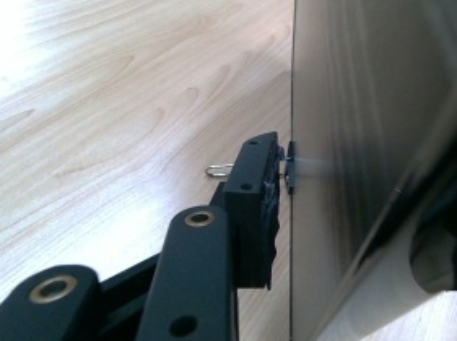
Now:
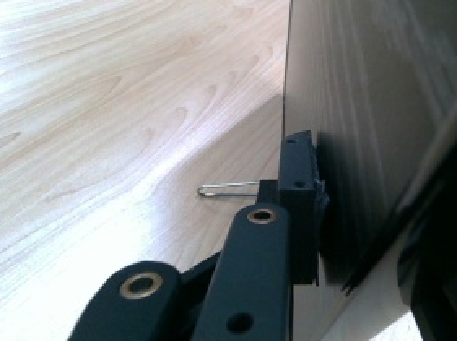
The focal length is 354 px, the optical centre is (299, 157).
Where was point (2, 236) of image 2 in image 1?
[13, 209]
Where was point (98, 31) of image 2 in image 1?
[113, 10]
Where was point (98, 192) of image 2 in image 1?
[107, 169]
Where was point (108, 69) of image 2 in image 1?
[121, 47]
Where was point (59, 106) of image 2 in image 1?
[72, 84]
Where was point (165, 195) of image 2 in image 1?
[173, 175]
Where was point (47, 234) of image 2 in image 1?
[56, 209]
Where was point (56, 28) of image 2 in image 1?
[72, 7]
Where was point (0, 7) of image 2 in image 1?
out of view
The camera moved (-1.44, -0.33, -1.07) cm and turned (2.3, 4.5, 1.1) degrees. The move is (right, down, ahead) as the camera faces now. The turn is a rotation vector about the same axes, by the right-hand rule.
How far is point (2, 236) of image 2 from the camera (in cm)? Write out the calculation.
Match in image 1: (13, 209)
Lens distortion: small
With the camera's turn undone = (13, 209) rotated by (-2.3, -4.5, -1.1) degrees = (-37, 234)
Disparity in x = -37 - 2 = -39 px
Pixels from centre = -37 - 299 = -336 px
Depth = (focal length · move right - pixels from centre · move ahead) / disparity = (354 · (-1.44) - (-336) · (-1.07)) / (-39) = (-509.76 - 359.52) / (-39) = -869.28 / (-39) = 22.3 cm
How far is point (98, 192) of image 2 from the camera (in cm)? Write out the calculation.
Match in image 1: (107, 169)
Lens distortion: small
With the camera's turn undone = (107, 169) rotated by (-2.3, -4.5, -1.1) degrees = (69, 188)
Disparity in x = 69 - 98 = -29 px
Pixels from centre = 69 - 299 = -230 px
Depth = (focal length · move right - pixels from centre · move ahead) / disparity = (354 · (-1.44) - (-230) · (-1.07)) / (-29) = (-509.76 - 246.1) / (-29) = -755.86 / (-29) = 26.1 cm
